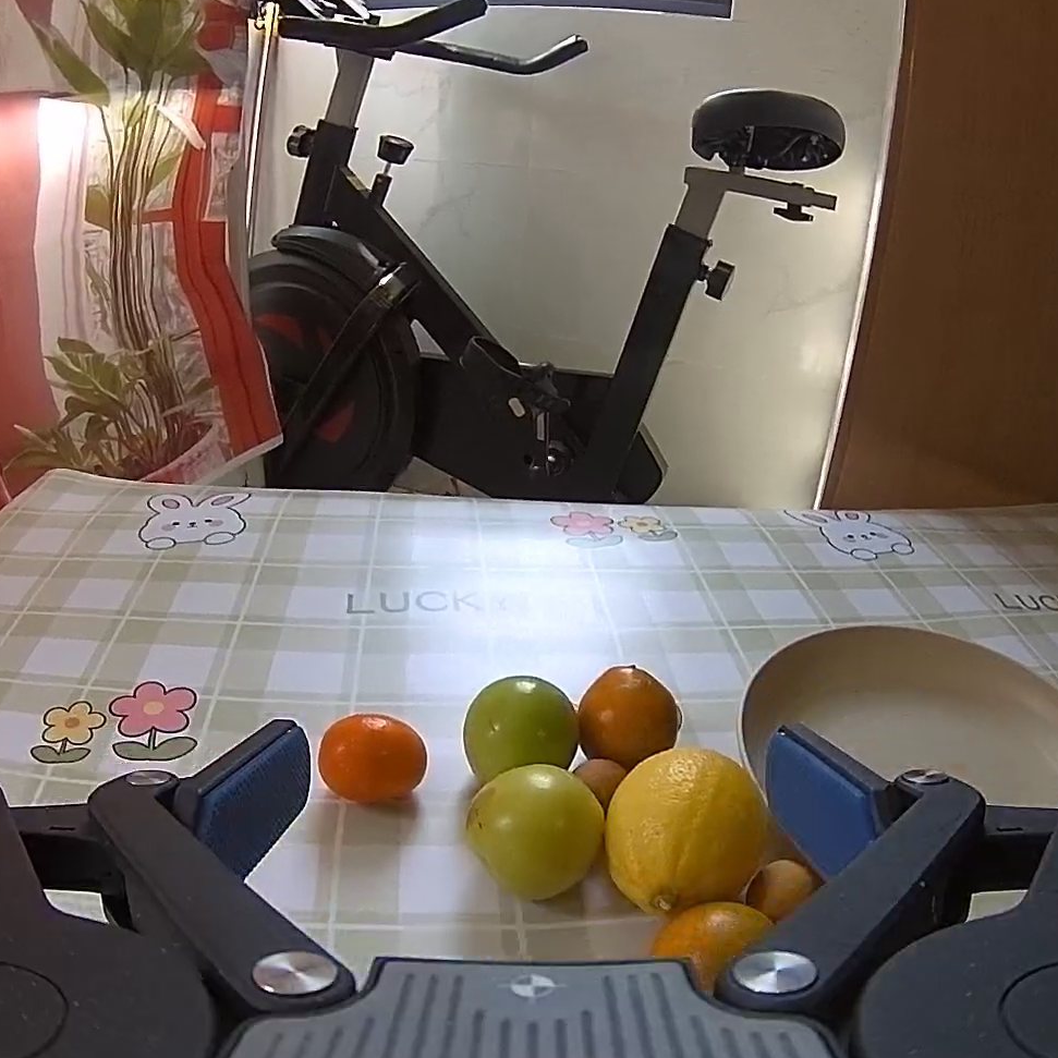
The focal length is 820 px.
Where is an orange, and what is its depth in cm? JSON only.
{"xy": [372, 756], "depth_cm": 29.2}
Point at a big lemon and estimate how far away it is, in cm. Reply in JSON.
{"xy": [686, 825], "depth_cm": 24.4}
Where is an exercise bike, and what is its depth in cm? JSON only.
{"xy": [341, 289], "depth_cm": 120.1}
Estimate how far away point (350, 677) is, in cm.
37.3
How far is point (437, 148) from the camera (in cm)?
135.9
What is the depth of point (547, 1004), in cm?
5.6
